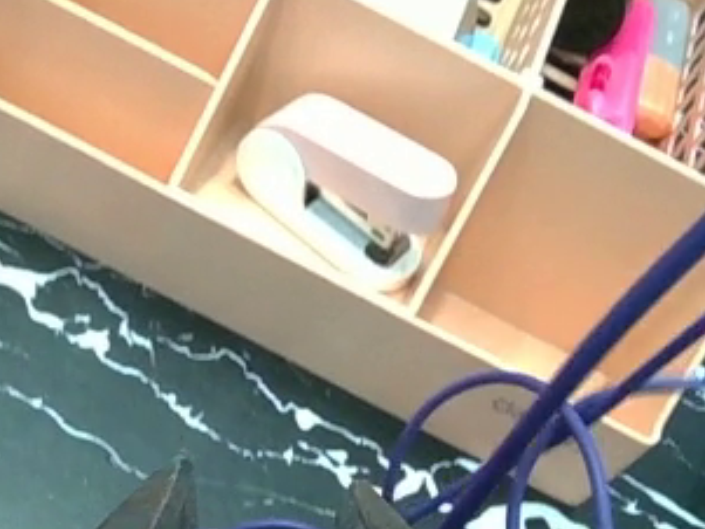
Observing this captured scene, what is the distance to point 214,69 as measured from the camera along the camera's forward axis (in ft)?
1.101

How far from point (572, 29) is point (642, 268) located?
0.590 feet

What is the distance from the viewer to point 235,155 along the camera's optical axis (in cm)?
33.6

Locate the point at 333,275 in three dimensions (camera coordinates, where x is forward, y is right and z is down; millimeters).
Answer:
(298, -6, 4)

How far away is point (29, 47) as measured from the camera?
31.3 centimetres

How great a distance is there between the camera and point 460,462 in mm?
326

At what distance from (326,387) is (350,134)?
80mm

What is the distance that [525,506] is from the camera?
324 mm

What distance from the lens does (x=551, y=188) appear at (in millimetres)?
328

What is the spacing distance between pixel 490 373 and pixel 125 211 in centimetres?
11.9

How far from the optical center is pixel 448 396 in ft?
1.027

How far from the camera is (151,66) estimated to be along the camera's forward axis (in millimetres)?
304

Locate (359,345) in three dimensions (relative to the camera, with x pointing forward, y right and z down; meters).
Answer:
(0.312, 0.002, 0.025)

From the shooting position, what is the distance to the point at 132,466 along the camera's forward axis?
0.281m

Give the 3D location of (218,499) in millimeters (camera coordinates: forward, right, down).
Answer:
(284, -39, 68)

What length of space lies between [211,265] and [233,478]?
6.5cm

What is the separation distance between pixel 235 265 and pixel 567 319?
124 millimetres

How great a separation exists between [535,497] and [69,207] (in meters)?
0.175
